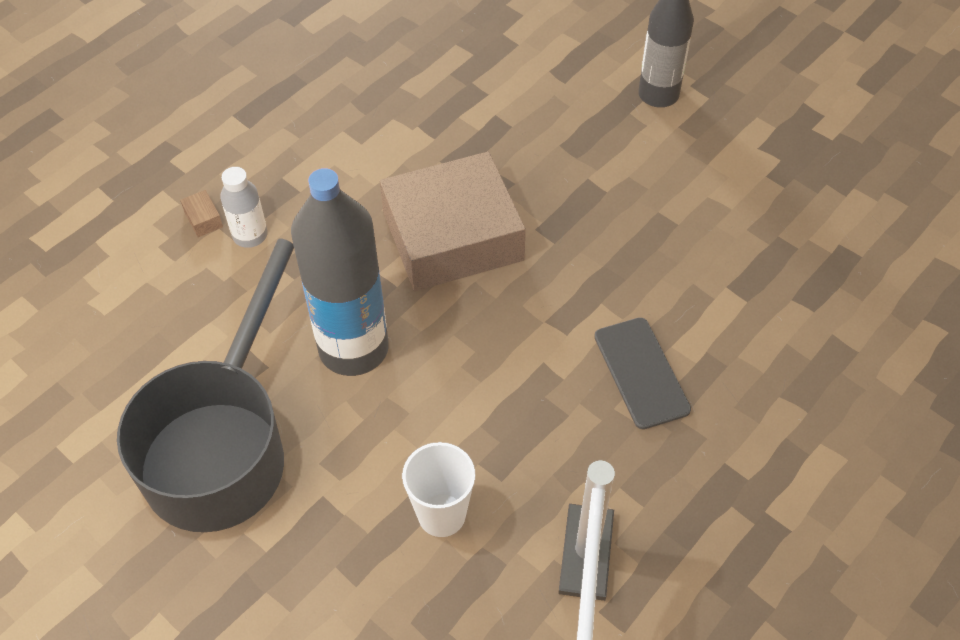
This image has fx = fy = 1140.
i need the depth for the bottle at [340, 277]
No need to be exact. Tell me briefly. 4 ft from the camera.
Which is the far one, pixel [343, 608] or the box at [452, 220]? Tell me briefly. My answer is the box at [452, 220].
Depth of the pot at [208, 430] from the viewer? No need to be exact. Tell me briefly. About 4 ft.
